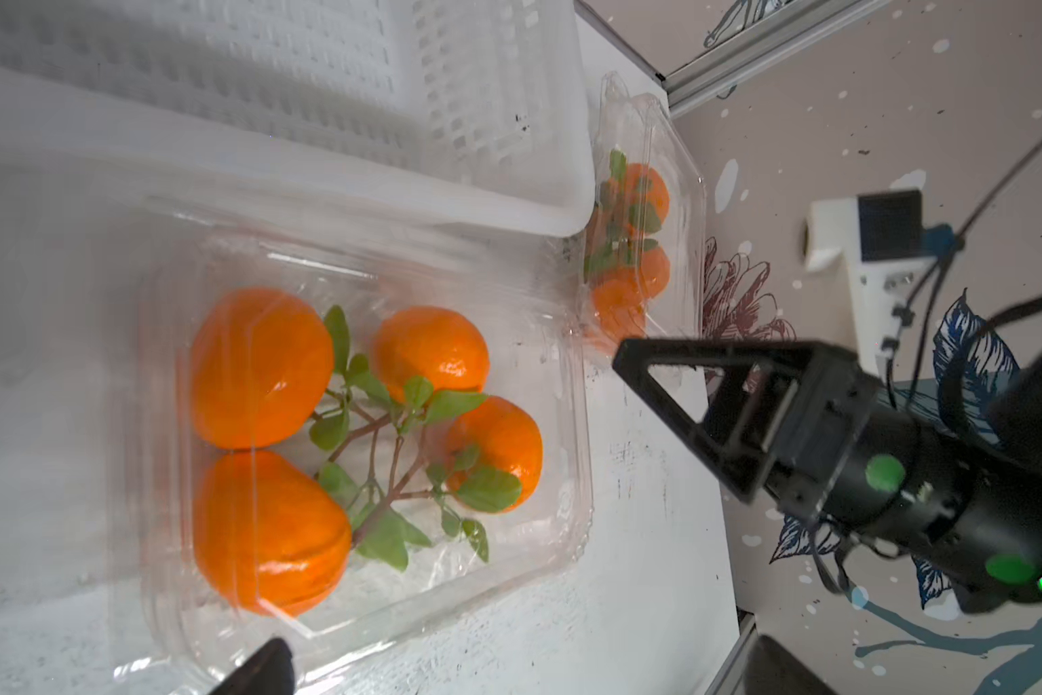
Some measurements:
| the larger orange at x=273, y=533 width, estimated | 60 millimetres |
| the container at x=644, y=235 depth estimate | 405 millimetres |
